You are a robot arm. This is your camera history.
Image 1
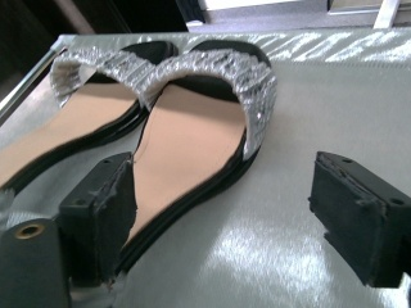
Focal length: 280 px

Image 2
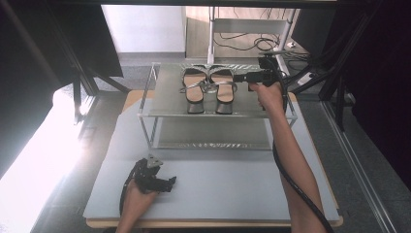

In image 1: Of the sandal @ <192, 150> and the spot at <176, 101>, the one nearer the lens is the sandal @ <192, 150>.
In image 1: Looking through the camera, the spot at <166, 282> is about 14.0 centimetres away.
